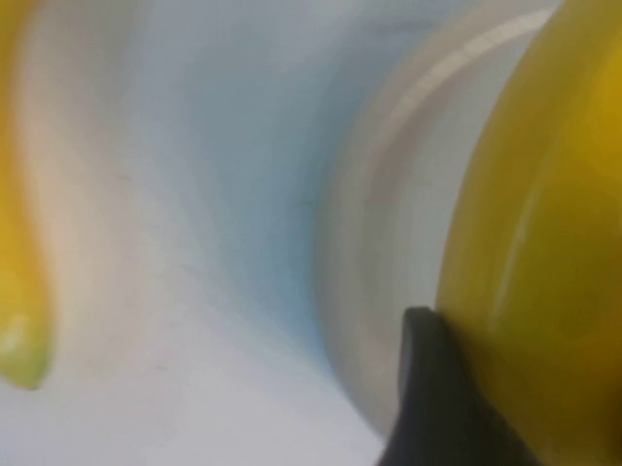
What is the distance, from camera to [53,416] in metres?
0.231

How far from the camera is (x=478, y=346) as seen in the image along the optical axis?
97mm

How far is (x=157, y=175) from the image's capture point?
22.1 cm

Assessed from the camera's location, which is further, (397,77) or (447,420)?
(397,77)

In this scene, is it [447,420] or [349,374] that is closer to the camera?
[447,420]

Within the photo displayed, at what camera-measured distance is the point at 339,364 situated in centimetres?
22.9

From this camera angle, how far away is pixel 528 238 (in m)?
0.090

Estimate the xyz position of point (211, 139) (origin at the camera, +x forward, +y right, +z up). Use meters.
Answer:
(0.219, -0.034, 0.038)

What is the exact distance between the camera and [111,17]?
215mm

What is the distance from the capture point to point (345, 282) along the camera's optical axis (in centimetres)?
22.4

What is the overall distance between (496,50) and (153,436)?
19.6 cm

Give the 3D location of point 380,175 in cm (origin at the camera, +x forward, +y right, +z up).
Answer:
(21.8, 2.9, 2.4)

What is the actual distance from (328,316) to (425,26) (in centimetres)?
11.3

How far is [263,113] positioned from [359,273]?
70mm

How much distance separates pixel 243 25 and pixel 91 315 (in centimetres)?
12.4

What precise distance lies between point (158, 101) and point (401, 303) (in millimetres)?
119

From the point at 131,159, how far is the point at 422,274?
4.65 inches

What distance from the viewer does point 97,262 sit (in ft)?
0.740

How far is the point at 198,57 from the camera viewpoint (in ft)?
0.705

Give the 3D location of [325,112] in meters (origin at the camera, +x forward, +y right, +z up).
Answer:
(0.215, 0.008, 0.047)
